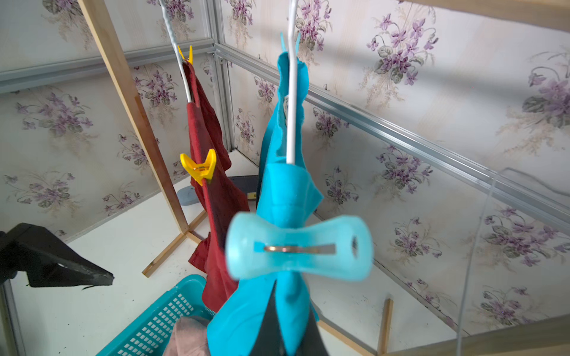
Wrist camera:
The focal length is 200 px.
Q1. Depth to the point at 155,57, please. Report lengths in mm. Leave out the unit.
A1. 537

Q2. Which is at a greater distance from the camera, the point at 152,309 or the point at 395,231?
A2. point at 395,231

Q3. Need depth of the point at 140,275 from the camera. Report lengths in mm. Leave out the unit.
A3. 527

Q4. Based on this photo, what's the distance between the point at 155,57 and the point at 395,231? Report lengths in mm. Leave out the unit.
A4. 794

Q5. distance camera the point at 458,107
Report lengths in mm. Leave out the unit.
A5. 356

Q6. What is the Euclidean distance between the point at 458,107 and the point at 140,275? Report lengths in mm. Leave out the unit.
A6. 798

Q7. How much farther away does the point at 379,322 sit than the point at 460,133? Report lengths in mm. Leave out the unit.
A7. 145

Q8. In the actual world, the point at 152,309 is how far from the point at 379,322? Report lengths in mm. Leave out the unit.
A8. 529

